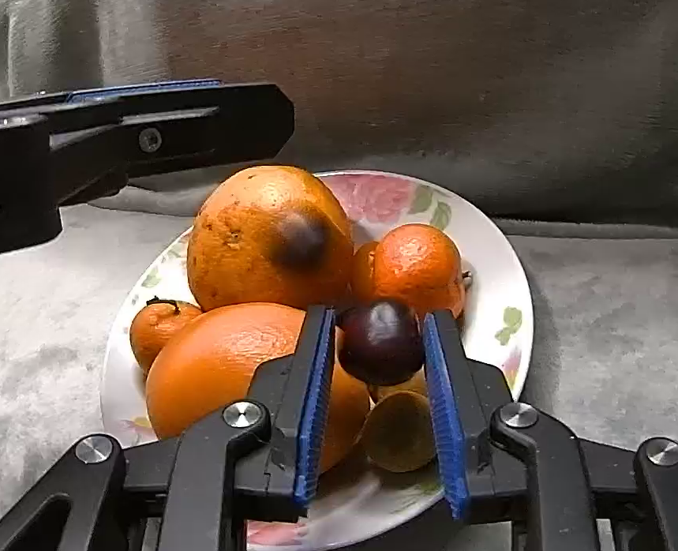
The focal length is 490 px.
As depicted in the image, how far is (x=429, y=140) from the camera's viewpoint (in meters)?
0.219

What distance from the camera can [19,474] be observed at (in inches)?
7.79

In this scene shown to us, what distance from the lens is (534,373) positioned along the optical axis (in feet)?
0.575

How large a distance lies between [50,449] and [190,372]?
0.137 meters

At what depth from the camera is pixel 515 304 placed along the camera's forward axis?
0.165 m

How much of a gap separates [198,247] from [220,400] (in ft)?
0.259

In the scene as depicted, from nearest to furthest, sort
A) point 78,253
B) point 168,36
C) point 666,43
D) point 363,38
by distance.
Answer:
point 666,43, point 363,38, point 168,36, point 78,253

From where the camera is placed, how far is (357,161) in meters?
0.246

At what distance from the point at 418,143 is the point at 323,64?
0.059m

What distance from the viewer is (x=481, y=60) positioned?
17.5 centimetres

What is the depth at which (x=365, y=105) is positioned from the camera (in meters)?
0.213

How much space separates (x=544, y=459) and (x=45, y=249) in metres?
0.363

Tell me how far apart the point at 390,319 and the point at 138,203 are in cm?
26.9

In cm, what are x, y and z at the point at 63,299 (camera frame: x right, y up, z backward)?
(-17.8, -2.2, -28.0)

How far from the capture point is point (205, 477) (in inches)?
2.69

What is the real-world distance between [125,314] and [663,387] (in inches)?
9.13

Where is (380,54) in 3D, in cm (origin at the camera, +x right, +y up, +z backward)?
(1.7, 9.2, -18.8)

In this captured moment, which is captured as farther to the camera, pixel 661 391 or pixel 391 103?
pixel 391 103

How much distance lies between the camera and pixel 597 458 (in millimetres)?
72

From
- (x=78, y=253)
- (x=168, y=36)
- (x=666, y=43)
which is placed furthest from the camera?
(x=78, y=253)

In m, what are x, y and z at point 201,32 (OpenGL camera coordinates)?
(-0.066, 0.110, -0.200)

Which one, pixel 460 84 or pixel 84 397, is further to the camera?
pixel 84 397

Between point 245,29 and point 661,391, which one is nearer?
point 661,391
